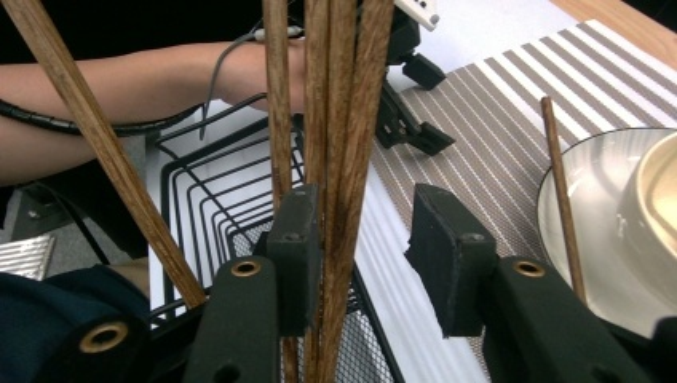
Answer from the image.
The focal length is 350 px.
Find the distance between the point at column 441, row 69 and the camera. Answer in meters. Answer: Close to 0.346 meters.
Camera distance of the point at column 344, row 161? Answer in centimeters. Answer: Approximately 10.4 centimeters.
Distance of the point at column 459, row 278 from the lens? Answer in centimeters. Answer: That's 7.3 centimeters.
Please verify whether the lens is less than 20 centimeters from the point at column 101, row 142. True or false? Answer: True.
